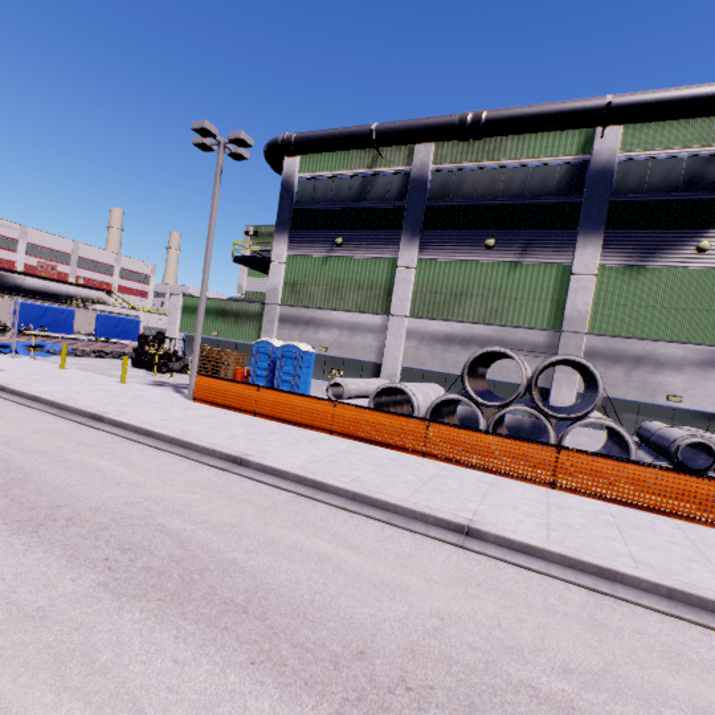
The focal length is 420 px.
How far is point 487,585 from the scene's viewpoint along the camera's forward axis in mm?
5830

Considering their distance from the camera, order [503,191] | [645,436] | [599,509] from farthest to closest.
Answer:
[503,191], [645,436], [599,509]

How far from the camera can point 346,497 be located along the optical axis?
27.0 feet

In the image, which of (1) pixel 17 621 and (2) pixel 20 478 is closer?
(1) pixel 17 621

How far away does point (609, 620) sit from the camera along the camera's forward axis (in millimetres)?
5466

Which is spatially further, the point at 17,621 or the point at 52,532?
the point at 52,532

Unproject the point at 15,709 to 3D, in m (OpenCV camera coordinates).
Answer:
(-2.49, 2.55, 2.83)

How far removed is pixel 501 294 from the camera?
20461 mm

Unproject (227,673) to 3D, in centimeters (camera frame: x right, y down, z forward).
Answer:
(-114, 275, 351)

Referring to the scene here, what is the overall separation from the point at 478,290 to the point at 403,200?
20.9 ft

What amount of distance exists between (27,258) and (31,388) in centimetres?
6646

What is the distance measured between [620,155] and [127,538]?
73.4ft

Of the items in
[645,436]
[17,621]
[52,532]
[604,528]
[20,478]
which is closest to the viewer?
[17,621]

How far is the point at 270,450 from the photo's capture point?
10247 millimetres

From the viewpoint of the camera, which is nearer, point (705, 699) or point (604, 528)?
point (705, 699)

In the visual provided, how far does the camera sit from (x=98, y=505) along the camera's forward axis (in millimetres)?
6323

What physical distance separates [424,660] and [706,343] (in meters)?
18.8

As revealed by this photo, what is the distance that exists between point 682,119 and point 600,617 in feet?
67.4

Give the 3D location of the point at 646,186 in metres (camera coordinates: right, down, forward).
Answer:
(11.93, -7.06, 18.61)

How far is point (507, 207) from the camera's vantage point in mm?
20583

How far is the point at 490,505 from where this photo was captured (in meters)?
8.66

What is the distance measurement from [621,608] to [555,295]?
15912 millimetres

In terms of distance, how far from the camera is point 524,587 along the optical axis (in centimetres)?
597
